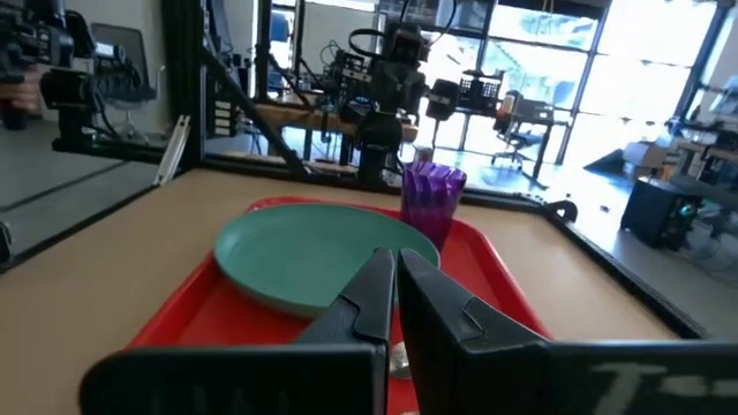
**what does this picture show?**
a robot gripper reaching toward a red tray with a green plate and a purple cup on it, in a bright lab-like room.

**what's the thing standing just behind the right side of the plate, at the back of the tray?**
a purple cup

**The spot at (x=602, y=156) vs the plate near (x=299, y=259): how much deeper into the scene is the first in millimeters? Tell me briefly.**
Roughly 4405 millimetres farther from the camera.

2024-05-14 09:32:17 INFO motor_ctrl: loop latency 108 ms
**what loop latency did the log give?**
108 ms

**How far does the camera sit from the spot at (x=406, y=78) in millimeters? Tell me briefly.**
Roughly 552 millimetres.

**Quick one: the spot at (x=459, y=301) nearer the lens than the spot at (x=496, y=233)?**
yes

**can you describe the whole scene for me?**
a black gripper points at a tan tabletop holding a red tray, with a green plate and a purple cup on it. behind the table there's a black frame and more robotic equipment, plus some office chairs and desks. big windows at the back let in lots of bright light.

